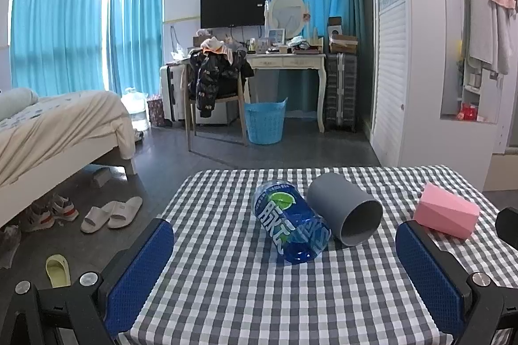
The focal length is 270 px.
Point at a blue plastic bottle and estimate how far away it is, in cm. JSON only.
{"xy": [299, 233], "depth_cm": 29.0}
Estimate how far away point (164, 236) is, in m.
0.10
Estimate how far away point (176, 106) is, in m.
2.67
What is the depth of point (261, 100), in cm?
286.2
